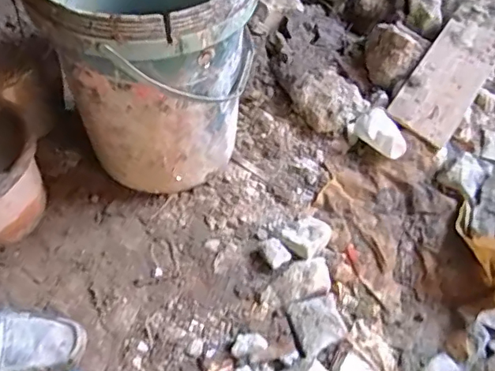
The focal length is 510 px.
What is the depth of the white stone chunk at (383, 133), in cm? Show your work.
Edges: (362, 113), (399, 158)
Actual size ~ 11.1 cm
Size in the image = sqrt((399 - 362)**2 + (158 - 113)**2) = 58 px
Depth = focal length * actual size / size in the image = 510 * 11.1 / 58 = 97.6 cm
